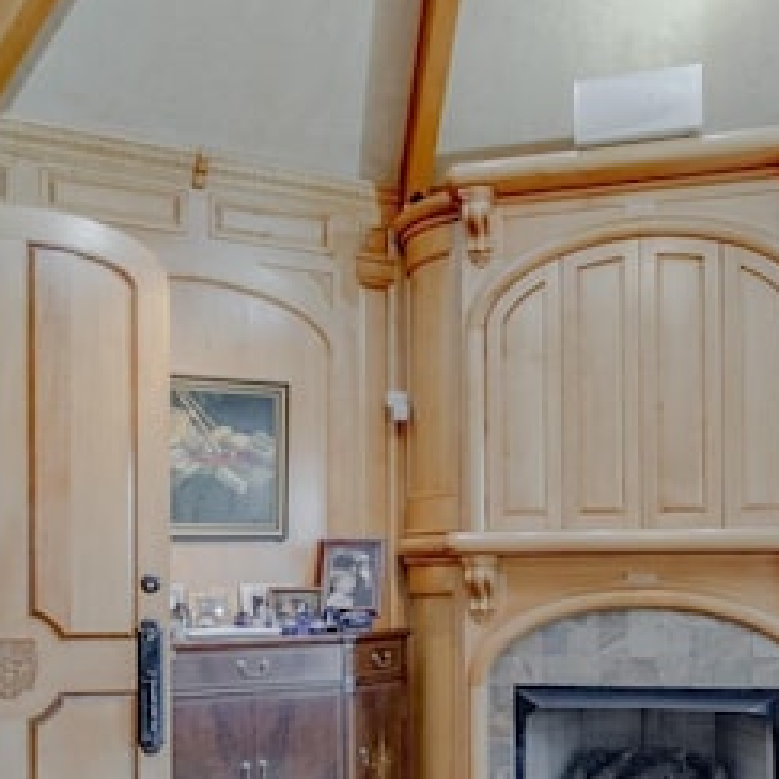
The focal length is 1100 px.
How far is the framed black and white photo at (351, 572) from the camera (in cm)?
461.3
